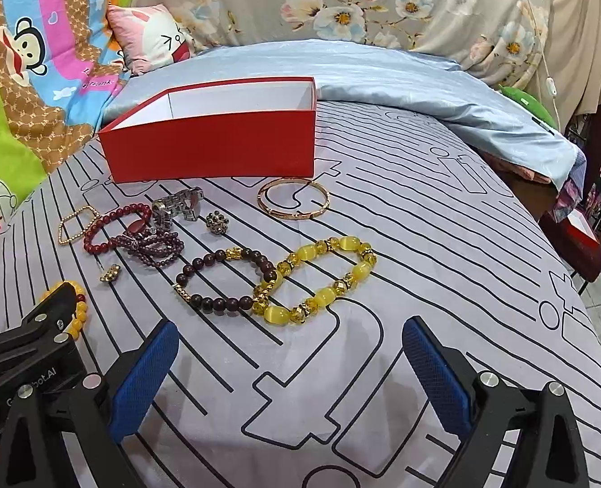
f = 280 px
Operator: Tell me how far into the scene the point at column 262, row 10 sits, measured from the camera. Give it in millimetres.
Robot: 870
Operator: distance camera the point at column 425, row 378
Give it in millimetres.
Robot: 89
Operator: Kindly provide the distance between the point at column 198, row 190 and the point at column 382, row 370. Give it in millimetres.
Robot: 205
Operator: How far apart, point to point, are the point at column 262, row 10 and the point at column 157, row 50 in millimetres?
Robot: 476
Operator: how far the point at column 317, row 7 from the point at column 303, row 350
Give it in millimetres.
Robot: 1281
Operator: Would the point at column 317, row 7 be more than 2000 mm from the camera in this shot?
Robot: Nope
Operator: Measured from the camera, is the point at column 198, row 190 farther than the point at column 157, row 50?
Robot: Nope
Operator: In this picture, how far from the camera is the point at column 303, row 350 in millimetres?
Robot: 140
